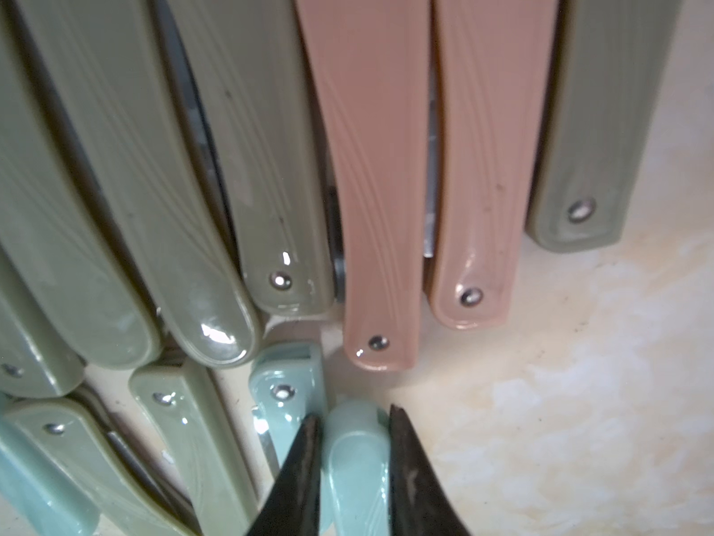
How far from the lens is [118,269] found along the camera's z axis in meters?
0.073

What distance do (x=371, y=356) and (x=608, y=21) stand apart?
84mm

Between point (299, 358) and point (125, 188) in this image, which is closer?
point (125, 188)

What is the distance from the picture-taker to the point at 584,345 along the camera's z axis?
10.1cm

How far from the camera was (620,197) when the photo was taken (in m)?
0.068

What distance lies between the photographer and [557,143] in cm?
6.2

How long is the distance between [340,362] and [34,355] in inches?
3.39

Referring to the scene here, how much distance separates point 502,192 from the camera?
66 millimetres

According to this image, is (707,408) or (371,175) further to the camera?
(707,408)

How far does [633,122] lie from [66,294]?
0.133 m

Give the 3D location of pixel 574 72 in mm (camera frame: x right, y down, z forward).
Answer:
(41, -35, 57)

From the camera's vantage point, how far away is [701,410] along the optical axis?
12.0cm

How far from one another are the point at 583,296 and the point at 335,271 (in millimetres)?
76

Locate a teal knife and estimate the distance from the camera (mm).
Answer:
(355, 463), 86 mm

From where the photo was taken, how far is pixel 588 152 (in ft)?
0.208

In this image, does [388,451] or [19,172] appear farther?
[388,451]

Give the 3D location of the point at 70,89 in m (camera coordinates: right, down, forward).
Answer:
(-0.053, -0.031, 0.054)

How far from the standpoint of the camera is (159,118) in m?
0.057
